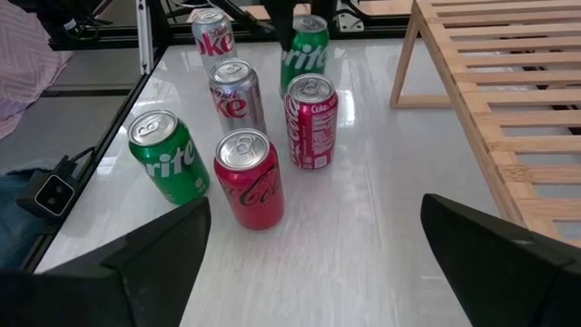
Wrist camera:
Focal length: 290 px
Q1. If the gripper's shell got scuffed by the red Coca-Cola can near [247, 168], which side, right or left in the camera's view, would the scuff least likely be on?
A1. right

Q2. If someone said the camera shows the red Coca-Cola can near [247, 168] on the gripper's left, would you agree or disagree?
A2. agree

